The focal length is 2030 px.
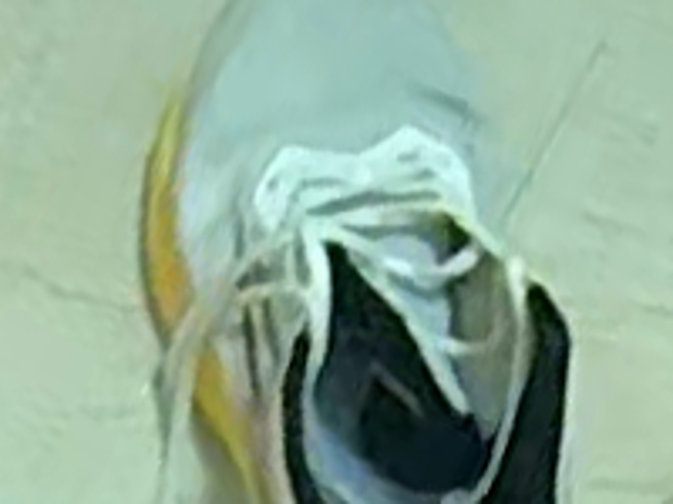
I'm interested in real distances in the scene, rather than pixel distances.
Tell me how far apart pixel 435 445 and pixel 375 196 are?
0.080 m

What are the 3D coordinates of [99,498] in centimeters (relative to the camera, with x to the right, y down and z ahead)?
(-7.7, 8.0, 66.3)

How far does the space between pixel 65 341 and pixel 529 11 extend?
0.255 meters

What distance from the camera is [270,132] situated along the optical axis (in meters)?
0.681

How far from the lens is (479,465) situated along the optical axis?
0.622 meters

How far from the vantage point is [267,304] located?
616 mm

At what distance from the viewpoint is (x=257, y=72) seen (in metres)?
0.677

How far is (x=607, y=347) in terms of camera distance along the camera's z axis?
680 mm

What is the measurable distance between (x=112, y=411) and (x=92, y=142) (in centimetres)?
10.0

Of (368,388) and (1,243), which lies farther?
(1,243)

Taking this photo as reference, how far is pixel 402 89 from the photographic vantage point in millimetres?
674

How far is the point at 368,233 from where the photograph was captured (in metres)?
0.630

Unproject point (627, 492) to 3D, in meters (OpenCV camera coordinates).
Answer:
(0.098, 0.081, 0.681)

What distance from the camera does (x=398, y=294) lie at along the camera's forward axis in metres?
0.629

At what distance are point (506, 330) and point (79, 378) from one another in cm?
15.6

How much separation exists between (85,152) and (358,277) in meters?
0.150

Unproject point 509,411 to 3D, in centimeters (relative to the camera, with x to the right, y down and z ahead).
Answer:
(5.2, 4.8, 61.1)

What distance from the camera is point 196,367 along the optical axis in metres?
0.643

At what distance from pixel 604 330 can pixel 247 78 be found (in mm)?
146
